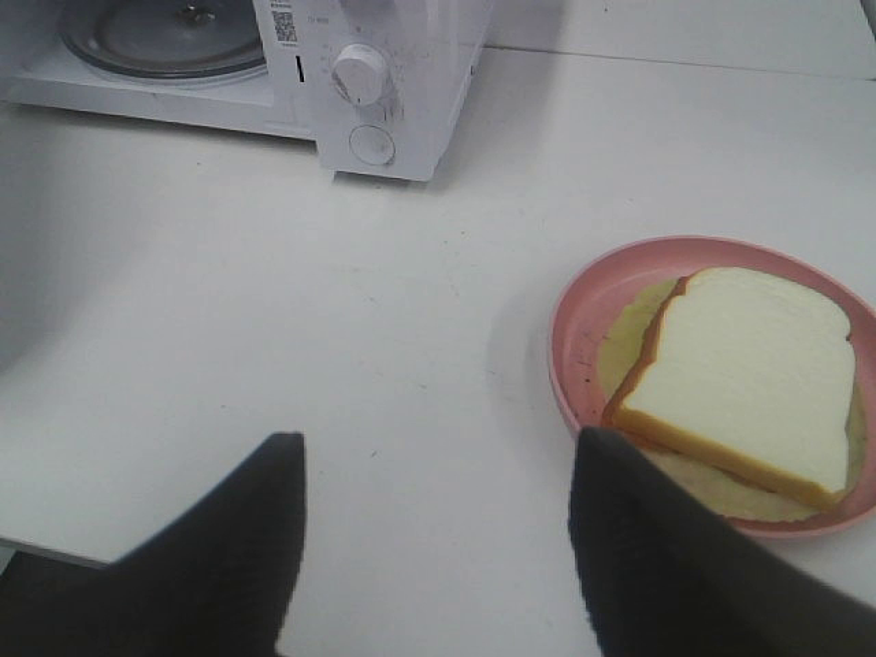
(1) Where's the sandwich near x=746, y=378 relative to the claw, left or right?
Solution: right
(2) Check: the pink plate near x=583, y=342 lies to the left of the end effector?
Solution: nope
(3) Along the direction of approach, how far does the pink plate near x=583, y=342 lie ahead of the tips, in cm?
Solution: 30.1cm
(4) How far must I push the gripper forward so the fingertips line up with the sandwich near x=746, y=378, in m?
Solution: 0.225m
